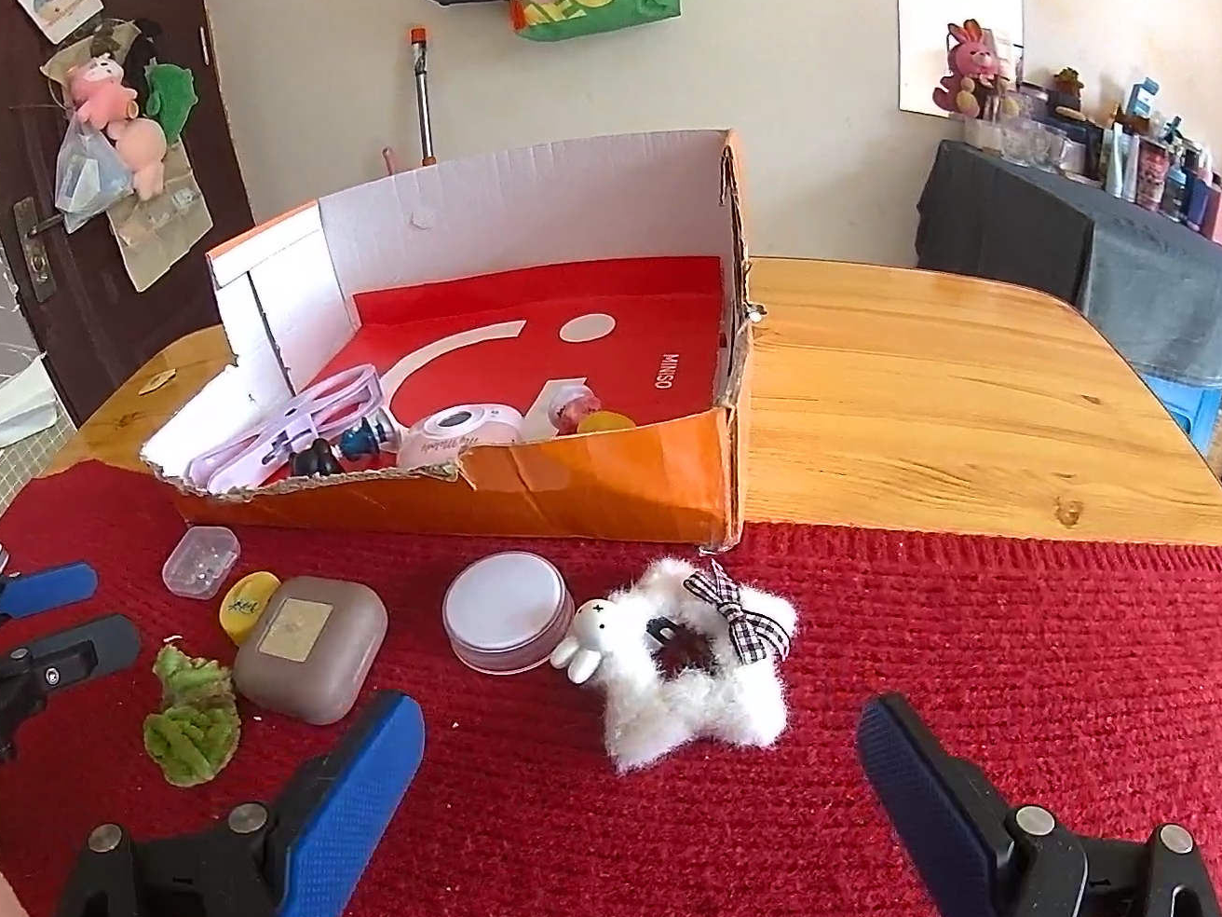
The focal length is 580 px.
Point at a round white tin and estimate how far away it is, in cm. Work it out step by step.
Position in the image: (507, 609)
Edge pixels: (448, 637), (567, 589)
Apparent size = sqrt((567 - 448)^2 + (637 - 589)^2) = 128 px
Physical size: about 3.8 cm
Distance from the camera = focal length * physical size / apparent size = 580 * 3.8 / 128 = 17.2 cm
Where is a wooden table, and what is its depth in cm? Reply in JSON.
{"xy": [940, 390], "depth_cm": 25.6}
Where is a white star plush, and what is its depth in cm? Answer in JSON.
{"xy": [698, 679], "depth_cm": 14.1}
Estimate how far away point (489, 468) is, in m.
0.16
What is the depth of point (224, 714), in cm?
14.0
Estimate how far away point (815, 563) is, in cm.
18.0
